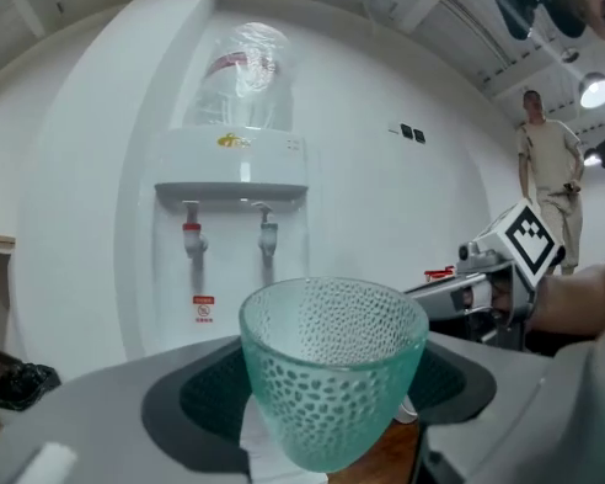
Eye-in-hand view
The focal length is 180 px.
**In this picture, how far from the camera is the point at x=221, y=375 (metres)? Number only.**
0.060

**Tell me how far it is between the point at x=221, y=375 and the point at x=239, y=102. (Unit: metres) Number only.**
0.446

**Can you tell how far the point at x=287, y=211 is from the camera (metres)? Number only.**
0.331

